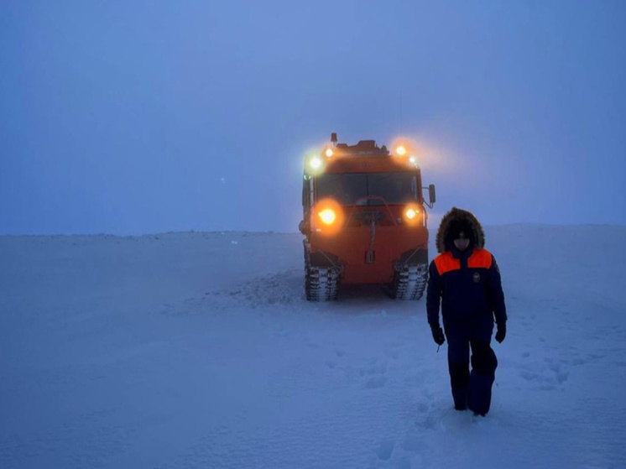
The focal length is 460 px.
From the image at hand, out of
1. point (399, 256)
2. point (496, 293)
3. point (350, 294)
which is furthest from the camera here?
point (350, 294)

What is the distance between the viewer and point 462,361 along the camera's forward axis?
361 cm

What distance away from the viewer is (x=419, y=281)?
28.4 ft

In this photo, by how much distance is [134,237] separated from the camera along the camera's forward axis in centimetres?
2888

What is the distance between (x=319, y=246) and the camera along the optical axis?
8.27m

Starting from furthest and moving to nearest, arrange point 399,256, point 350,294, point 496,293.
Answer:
point 350,294 > point 399,256 > point 496,293

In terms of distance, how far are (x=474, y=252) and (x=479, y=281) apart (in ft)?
0.73

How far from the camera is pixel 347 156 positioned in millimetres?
9086

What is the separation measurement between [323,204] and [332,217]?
0.42 metres

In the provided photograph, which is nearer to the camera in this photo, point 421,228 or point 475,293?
point 475,293

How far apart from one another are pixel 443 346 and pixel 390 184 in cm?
393

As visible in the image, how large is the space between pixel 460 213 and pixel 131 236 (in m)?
29.3

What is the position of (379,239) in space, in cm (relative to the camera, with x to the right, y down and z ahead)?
(120, 9, 820)

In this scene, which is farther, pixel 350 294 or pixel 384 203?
pixel 350 294

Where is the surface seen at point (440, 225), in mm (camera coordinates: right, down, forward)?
(1010, -73, 3623)

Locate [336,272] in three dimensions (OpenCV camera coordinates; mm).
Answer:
(444, 700, 8461)

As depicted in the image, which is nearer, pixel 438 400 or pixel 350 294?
pixel 438 400

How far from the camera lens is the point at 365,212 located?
8.36 metres

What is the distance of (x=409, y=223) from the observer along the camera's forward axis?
8445mm

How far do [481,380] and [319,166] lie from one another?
240 inches

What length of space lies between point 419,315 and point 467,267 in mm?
4476

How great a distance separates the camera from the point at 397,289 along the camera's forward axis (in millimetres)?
8867

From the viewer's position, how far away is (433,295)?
3.66 meters
